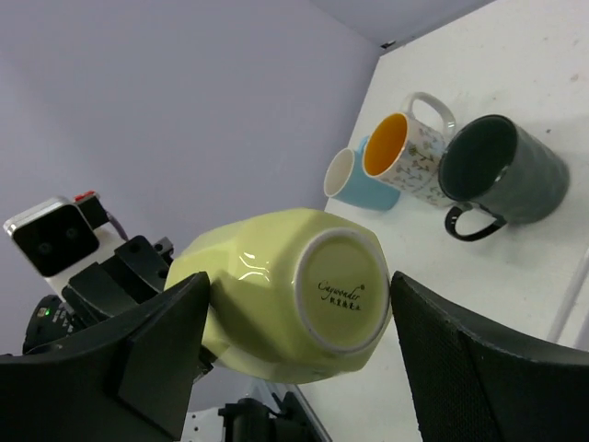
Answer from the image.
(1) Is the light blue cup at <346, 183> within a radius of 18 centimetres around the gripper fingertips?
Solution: no
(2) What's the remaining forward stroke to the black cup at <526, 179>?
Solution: Looks like 15.7 centimetres.
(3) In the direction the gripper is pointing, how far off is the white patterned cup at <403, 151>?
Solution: Approximately 24.5 centimetres.
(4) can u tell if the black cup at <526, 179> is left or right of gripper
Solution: right
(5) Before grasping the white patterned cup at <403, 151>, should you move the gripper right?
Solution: yes
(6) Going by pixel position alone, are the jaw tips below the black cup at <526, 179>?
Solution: Yes.
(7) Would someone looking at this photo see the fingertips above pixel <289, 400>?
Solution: Yes.
